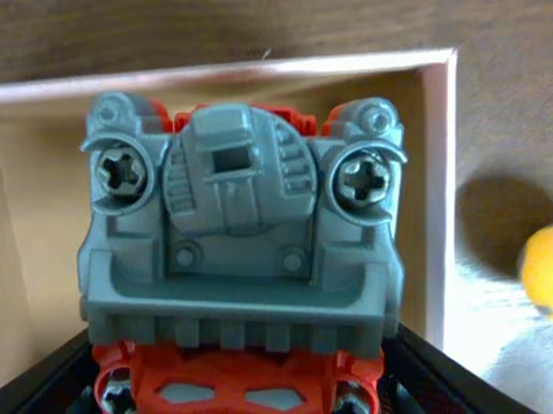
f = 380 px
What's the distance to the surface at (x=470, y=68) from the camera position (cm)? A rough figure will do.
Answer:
about 20 cm
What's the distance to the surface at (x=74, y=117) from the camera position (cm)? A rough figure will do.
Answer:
about 18 cm
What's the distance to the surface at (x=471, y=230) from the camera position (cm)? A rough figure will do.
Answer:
about 22 cm
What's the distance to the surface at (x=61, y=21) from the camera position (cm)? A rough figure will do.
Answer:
about 18 cm
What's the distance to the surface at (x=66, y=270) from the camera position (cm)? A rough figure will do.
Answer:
about 20 cm
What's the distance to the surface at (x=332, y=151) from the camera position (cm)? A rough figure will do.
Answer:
about 7 cm
